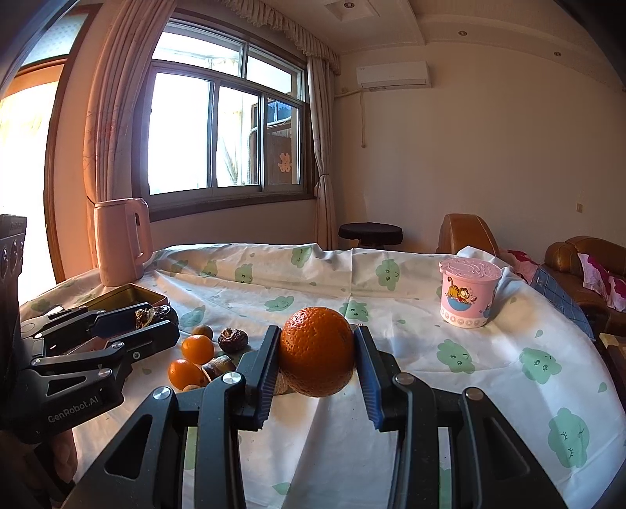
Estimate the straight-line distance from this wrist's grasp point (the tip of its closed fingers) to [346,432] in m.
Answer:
0.11

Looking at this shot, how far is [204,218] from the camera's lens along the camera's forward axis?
1.43 metres

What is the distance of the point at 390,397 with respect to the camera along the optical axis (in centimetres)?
7.1

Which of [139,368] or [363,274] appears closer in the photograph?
[139,368]

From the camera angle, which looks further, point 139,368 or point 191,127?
point 191,127

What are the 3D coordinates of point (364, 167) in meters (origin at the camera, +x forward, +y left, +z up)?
(2.395, -0.527, 1.102)

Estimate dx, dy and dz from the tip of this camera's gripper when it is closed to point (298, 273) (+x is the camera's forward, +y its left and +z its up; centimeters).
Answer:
(32.9, 3.4, 3.1)

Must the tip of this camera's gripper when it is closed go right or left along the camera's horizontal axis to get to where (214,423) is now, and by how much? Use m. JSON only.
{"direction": "left", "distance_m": 0.030}

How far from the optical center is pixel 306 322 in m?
0.11

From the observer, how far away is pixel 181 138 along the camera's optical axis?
122.7 centimetres

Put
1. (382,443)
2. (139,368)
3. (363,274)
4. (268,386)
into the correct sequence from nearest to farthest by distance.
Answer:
1. (268,386)
2. (382,443)
3. (139,368)
4. (363,274)

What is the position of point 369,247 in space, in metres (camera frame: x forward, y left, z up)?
(2.105, -0.485, 0.203)

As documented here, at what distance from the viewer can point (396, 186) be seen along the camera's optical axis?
2.27 m

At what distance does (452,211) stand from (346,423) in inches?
93.89

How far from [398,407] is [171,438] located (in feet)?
0.24

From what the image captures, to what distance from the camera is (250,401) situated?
0.07 meters

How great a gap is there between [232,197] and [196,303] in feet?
4.78

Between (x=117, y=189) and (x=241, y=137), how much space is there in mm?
1141

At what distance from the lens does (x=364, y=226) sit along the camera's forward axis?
2.22m

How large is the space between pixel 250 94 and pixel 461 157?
201.7 cm

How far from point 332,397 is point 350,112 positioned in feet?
9.24

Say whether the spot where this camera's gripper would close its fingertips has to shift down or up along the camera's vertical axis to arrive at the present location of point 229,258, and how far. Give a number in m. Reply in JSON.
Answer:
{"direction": "up", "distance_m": 0.062}

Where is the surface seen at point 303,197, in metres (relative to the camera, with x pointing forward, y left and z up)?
(2.300, 0.116, 0.710)

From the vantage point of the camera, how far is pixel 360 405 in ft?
0.63

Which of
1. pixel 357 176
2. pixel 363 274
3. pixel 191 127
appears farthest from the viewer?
pixel 357 176

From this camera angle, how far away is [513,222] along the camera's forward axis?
170.7cm

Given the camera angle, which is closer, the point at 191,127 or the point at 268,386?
the point at 268,386
